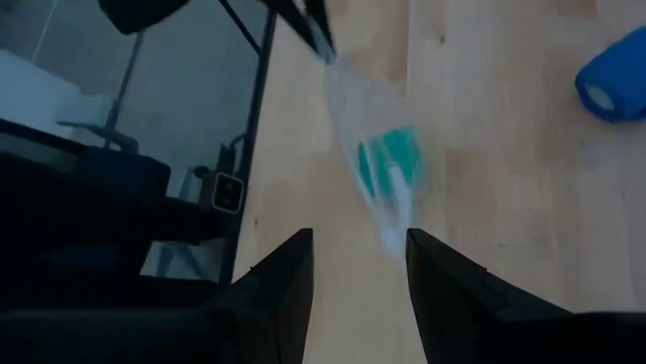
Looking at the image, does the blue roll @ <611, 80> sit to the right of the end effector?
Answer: yes
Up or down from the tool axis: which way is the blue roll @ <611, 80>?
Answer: up
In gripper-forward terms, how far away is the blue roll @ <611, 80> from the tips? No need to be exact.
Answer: 15 centimetres
